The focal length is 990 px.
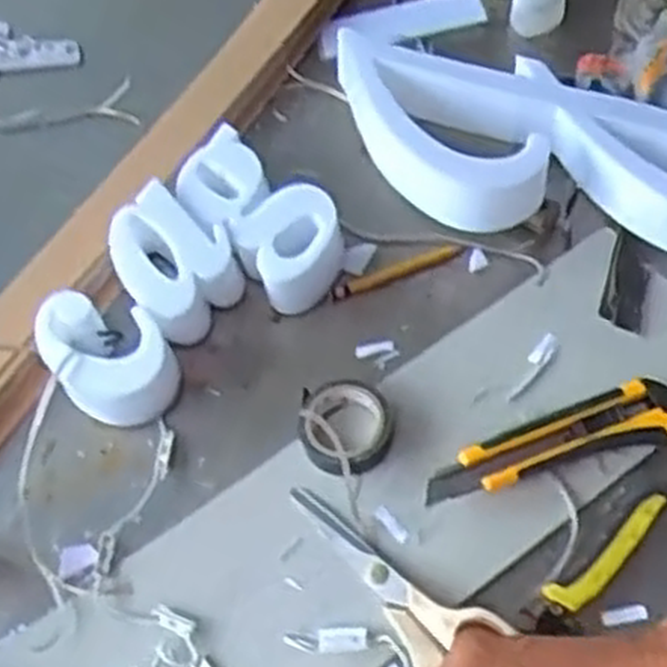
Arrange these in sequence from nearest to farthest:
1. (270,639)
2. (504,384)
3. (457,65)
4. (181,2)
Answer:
1. (270,639)
2. (504,384)
3. (457,65)
4. (181,2)

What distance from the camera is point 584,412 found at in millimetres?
592

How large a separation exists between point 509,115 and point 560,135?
0.042m

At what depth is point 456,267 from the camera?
0.679 metres

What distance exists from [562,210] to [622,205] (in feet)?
0.163

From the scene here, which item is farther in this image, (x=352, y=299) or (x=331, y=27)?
(x=331, y=27)

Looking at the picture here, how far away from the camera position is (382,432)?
0.602 metres

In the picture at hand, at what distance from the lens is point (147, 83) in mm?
767

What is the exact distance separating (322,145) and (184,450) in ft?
0.836

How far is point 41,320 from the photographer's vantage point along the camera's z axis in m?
0.627

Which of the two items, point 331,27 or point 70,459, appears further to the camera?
point 331,27

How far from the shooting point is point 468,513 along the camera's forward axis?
0.588 m

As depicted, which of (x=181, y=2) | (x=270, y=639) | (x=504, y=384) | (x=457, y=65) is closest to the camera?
(x=270, y=639)

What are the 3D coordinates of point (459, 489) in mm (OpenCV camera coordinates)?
(74, 91, 584)

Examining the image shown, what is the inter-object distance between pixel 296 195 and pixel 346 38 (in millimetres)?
157

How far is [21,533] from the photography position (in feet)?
2.040

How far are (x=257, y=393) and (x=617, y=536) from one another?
0.239 meters

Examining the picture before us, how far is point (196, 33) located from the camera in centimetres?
79.5

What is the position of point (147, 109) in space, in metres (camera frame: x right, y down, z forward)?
(-0.143, -0.172, 0.762)

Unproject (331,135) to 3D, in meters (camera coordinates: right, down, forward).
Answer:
(-0.002, -0.150, 0.747)

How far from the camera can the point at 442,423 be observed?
620 mm

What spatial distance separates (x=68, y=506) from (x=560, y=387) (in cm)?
31.3

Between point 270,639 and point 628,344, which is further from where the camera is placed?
point 628,344
